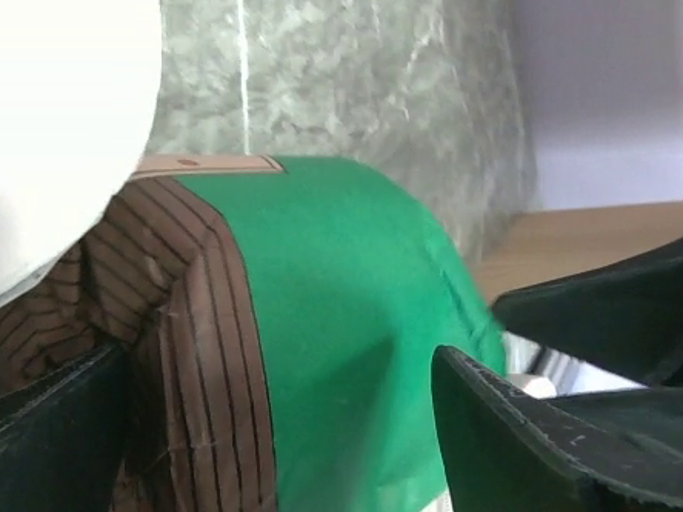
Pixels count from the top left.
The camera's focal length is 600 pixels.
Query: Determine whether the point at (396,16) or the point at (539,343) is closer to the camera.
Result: the point at (539,343)
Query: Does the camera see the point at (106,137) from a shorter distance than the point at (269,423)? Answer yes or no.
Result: yes
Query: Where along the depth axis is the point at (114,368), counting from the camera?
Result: 12.6 cm
